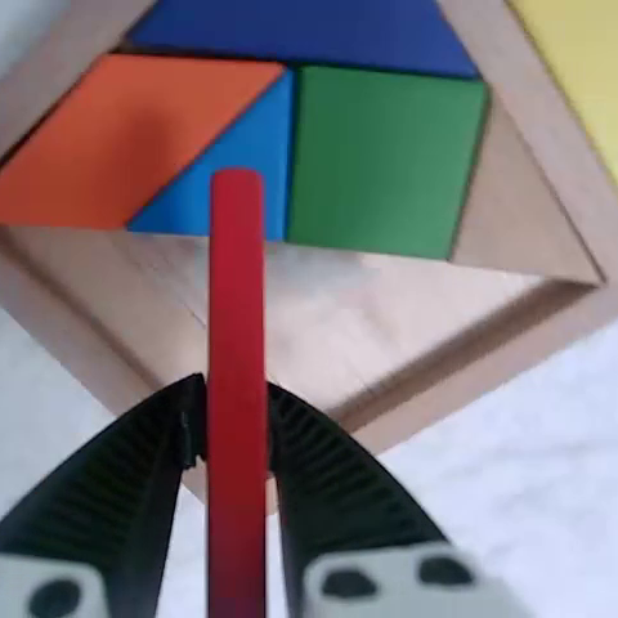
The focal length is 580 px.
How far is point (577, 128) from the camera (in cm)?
13.2
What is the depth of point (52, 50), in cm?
12.7
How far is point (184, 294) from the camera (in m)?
0.154
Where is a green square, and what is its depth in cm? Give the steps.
Location: (385, 140)
Edges: (376, 251), (394, 73)
Size in pixels = √((394 - 376)² + (251 - 73)²) = 179 px
Real size ≈ 4.0 cm
Depth = focal length · real size / size in pixels = 580 · 4.0 / 179 = 13.0 cm
